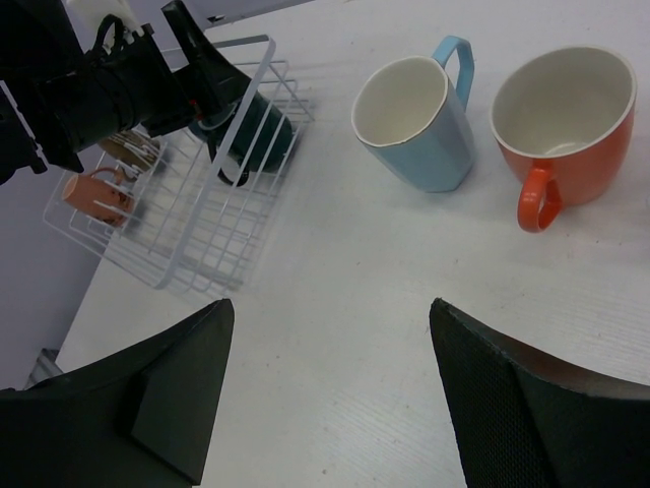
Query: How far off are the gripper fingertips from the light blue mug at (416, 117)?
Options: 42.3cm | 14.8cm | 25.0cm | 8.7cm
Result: 25.0cm
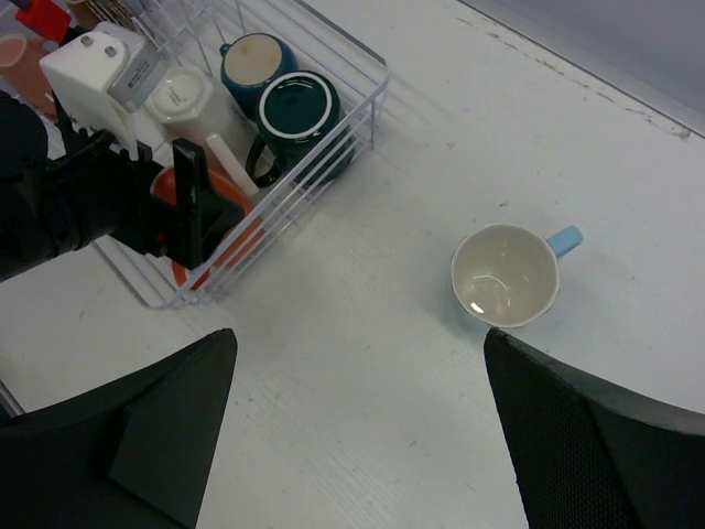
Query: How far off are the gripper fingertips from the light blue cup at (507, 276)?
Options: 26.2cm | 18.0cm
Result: 26.2cm
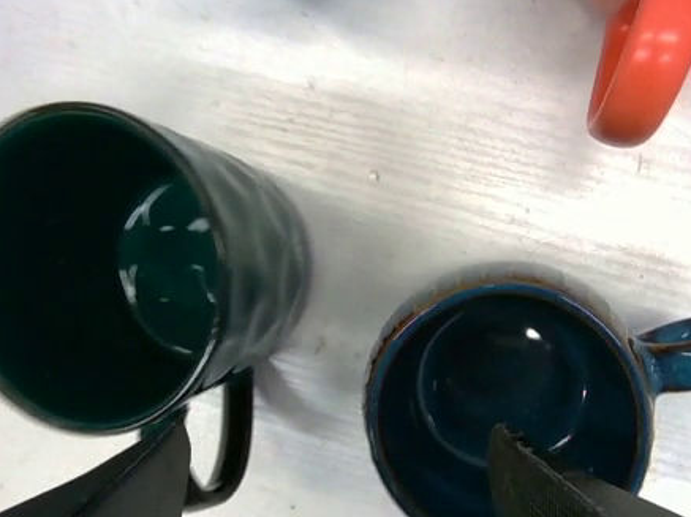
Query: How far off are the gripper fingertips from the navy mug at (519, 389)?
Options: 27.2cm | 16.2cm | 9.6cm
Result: 9.6cm
